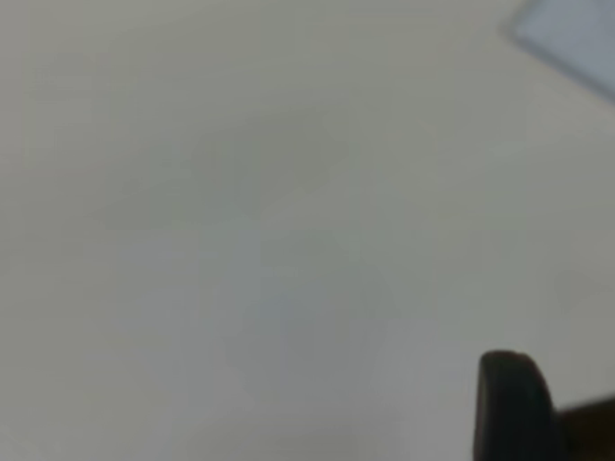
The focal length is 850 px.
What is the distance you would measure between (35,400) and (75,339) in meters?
0.043

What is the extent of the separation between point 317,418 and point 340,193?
0.153 m

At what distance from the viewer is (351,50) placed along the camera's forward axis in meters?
0.619

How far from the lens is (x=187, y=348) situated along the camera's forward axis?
0.551 meters

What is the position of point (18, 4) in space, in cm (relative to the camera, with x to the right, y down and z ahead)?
(-21.4, -16.8, 64.8)

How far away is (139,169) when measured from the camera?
59.7 cm

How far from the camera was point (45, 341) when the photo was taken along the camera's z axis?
56.0 cm

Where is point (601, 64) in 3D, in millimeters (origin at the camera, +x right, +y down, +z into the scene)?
(206, -117, 586)

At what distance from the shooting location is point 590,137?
1.894 ft

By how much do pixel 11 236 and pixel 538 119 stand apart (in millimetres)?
368

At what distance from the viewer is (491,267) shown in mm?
553

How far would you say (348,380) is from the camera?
535mm

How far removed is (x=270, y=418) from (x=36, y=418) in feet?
0.475

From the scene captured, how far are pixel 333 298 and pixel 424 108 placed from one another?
0.154m

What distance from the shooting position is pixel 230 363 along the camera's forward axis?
545mm

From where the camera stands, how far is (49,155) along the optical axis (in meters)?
0.605

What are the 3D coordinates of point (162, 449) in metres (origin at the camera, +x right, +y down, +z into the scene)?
(-0.088, 0.134, 0.530)

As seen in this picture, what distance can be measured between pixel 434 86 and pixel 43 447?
1.154 feet
